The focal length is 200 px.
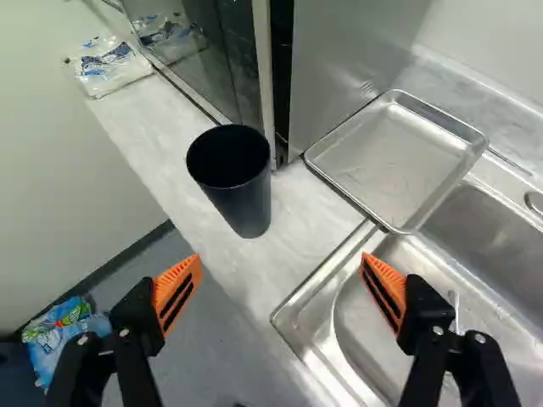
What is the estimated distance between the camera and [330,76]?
0.937 feet

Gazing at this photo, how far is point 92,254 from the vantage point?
1.03 metres

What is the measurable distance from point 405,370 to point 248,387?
32.77 inches

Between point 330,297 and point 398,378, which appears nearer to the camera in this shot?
point 330,297

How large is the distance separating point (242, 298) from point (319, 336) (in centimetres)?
12.5

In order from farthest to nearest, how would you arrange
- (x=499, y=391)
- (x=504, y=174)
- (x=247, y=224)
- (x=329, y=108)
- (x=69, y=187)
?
(x=69, y=187)
(x=504, y=174)
(x=329, y=108)
(x=247, y=224)
(x=499, y=391)

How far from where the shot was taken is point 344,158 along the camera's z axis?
0.42 meters

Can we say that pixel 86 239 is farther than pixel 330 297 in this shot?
Yes

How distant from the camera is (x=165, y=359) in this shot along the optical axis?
1.02 m

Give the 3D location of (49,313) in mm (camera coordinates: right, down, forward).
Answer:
(-1099, 474, 924)

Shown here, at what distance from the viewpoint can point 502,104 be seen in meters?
0.38

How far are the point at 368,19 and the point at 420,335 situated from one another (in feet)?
1.17

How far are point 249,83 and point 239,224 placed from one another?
185 mm

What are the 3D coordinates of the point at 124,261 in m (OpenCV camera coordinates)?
(-0.952, 0.293, 1.229)

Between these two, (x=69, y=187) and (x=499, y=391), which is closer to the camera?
(x=499, y=391)

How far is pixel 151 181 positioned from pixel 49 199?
0.65 metres

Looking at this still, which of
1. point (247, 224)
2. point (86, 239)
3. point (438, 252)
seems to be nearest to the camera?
point (247, 224)

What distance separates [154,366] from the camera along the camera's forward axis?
3.316 ft

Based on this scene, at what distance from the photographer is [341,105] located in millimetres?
370

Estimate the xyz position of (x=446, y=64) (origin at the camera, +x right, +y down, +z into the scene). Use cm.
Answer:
(34.8, -31.4, 41.1)

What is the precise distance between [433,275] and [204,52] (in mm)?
680

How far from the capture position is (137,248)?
1228 mm

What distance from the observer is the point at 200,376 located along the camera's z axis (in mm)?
988
